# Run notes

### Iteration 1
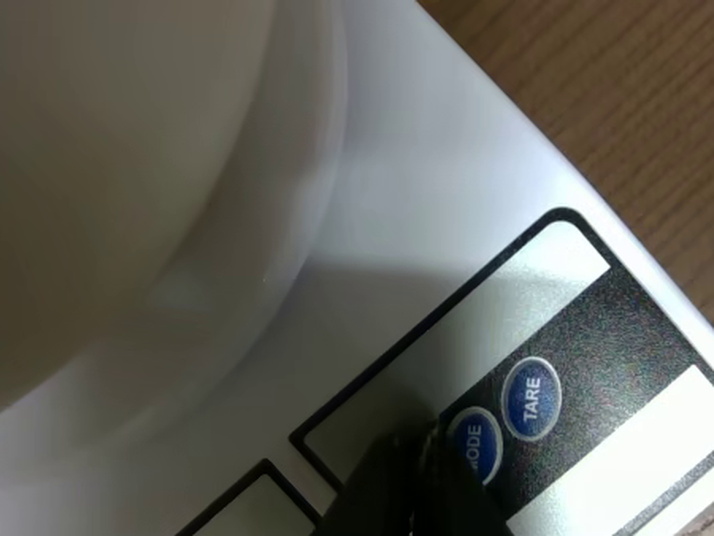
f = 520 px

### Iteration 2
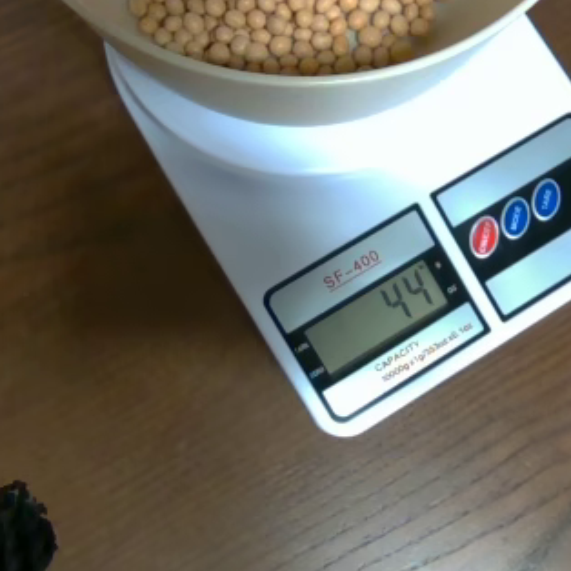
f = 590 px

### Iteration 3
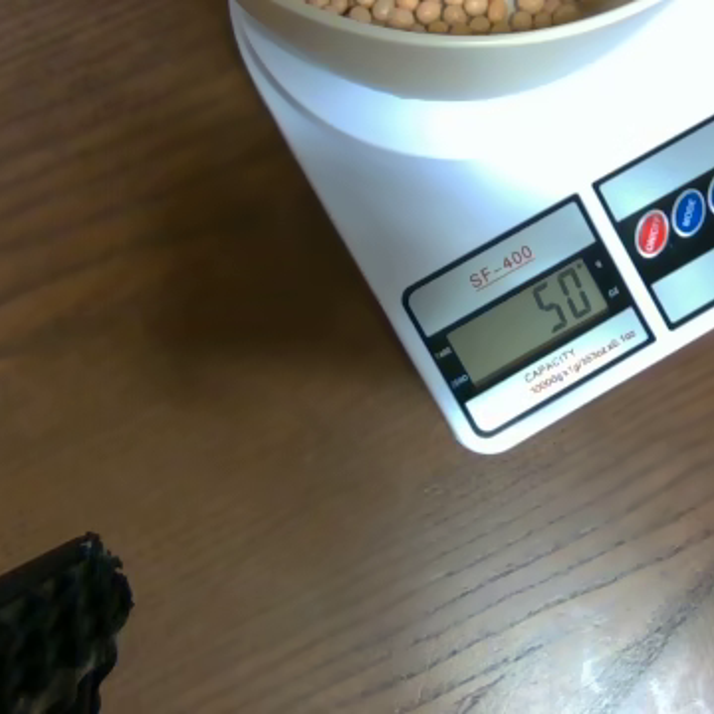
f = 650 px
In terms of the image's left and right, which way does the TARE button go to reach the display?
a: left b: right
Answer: a
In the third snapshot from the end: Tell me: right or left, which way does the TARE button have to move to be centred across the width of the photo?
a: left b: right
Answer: a
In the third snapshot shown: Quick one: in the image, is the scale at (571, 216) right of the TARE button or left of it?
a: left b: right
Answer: a
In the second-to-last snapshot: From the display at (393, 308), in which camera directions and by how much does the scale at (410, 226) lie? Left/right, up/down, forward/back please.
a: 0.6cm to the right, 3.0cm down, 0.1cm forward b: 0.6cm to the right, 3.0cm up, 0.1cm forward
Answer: b
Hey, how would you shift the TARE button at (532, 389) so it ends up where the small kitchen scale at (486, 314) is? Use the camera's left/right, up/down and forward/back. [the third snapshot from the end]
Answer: 0.8cm to the left, 1.4cm up, 0.0cm forward
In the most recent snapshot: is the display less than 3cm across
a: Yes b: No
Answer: a
